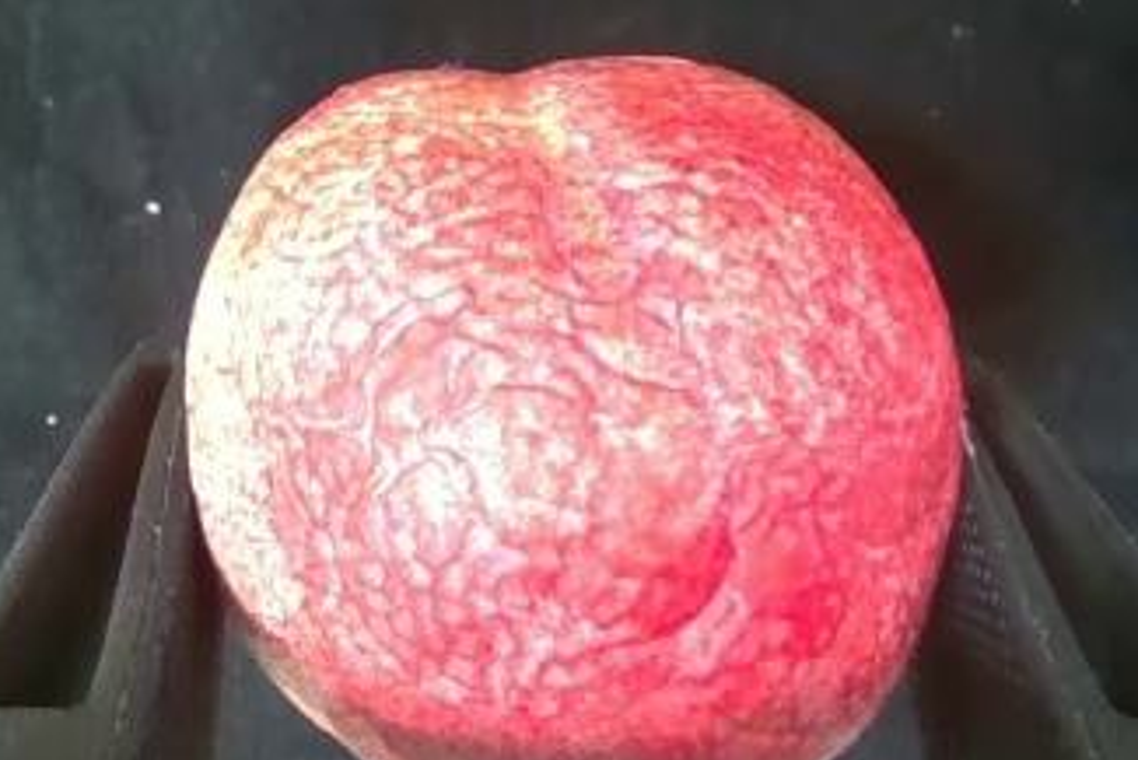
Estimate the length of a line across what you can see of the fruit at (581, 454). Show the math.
Actual span ≈ 6.8 cm
Endpoints: (192, 481), (961, 429)
Span in the image = √((961 − 192)² + (481 − 429)²) = 771 px
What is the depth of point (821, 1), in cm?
11.4
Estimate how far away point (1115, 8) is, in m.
0.113
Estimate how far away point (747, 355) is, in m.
0.090
